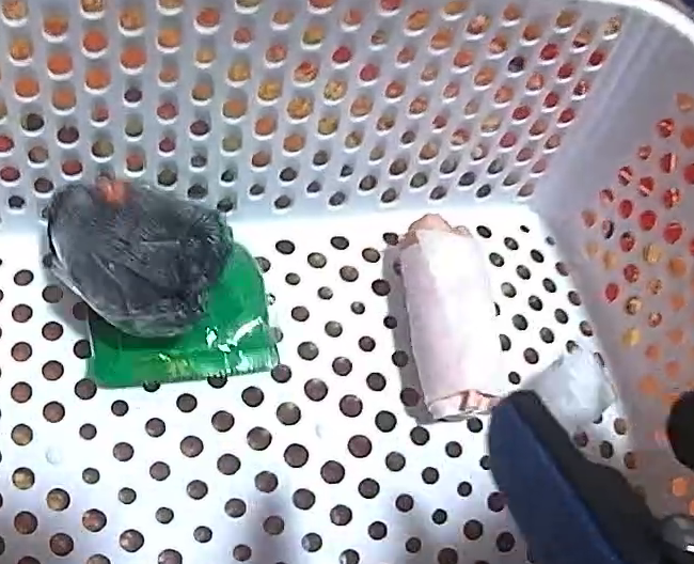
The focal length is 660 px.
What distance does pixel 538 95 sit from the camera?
0.244 metres

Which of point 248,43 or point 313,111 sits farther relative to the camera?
point 313,111

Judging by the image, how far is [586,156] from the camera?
27.3cm

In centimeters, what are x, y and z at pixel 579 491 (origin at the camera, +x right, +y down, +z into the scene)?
(3.4, 3.1, 8.8)

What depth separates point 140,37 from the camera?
0.589ft

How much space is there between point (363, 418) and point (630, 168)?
0.149m

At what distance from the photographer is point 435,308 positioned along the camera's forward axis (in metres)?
0.236

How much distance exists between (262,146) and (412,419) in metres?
0.112

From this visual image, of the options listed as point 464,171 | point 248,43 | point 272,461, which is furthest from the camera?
point 464,171

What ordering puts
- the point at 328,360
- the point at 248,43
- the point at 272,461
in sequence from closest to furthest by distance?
the point at 248,43 < the point at 272,461 < the point at 328,360

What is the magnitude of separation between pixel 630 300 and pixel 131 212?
20.4cm

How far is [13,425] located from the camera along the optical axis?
0.643ft

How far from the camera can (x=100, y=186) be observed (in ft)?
0.714

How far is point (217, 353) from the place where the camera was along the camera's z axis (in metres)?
0.221

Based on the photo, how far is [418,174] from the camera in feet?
0.889

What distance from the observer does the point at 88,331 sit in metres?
0.219

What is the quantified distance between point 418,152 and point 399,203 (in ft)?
0.090

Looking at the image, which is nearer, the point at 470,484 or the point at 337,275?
the point at 470,484

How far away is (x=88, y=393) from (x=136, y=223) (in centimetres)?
6.2

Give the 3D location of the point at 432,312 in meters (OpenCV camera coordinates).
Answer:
(0.031, 0.011, 0.235)

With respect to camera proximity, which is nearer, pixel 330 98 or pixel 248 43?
pixel 248 43

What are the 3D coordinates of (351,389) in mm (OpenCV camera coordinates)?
(2, 38, 236)

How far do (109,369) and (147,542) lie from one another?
0.195 feet
